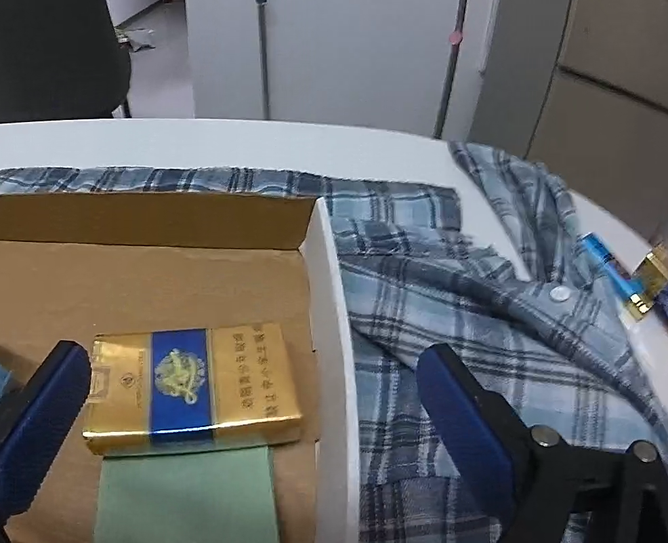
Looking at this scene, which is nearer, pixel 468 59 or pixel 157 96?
pixel 468 59

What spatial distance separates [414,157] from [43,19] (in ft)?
2.953

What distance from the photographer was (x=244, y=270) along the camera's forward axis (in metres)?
0.228

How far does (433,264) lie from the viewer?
235mm

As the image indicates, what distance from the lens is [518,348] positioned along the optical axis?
0.187 m

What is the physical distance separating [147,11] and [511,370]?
4003 millimetres

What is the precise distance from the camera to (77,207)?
0.657ft

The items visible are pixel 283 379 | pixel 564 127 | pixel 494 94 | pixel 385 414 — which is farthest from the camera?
pixel 494 94

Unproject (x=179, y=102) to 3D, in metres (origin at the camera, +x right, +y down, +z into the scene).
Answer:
(-0.801, -0.899, 1.965)

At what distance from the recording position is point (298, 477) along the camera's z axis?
0.161 m

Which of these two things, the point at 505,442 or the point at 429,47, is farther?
the point at 429,47

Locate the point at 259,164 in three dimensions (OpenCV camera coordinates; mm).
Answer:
(-56, -82, 307)

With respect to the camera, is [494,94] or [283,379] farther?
[494,94]

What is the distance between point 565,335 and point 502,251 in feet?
0.339

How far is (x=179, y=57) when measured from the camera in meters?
2.350

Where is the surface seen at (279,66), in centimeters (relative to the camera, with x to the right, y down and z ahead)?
(-15.4, -64.3, 119.4)

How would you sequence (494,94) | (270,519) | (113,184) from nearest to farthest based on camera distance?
(270,519) → (113,184) → (494,94)

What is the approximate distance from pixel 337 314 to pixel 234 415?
2.24 inches

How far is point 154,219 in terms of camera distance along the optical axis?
0.213 meters

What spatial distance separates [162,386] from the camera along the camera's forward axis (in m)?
0.153

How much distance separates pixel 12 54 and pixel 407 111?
118.1 centimetres

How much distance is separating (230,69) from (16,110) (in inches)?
27.21

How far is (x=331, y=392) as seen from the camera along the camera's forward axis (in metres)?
0.167
